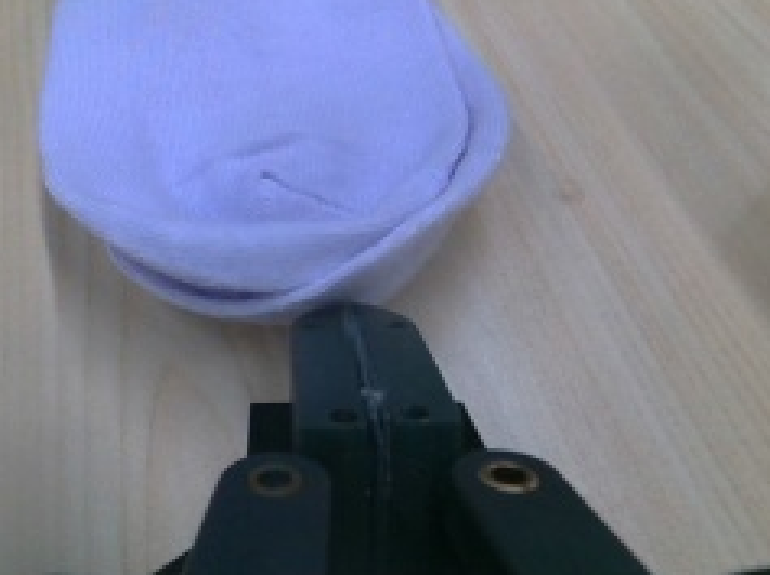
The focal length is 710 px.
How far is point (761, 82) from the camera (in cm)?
14.8
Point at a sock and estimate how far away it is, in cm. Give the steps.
Position in the image: (274, 108)
Edges: (40, 128), (505, 128)
Apparent size = 505 − 40 = 465 px
Actual size ≈ 7.9 cm
Distance = focal length × actual size ÷ apparent size = 710 × 7.9 ÷ 465 = 12.1 cm
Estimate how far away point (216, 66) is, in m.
0.144
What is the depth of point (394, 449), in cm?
7.2
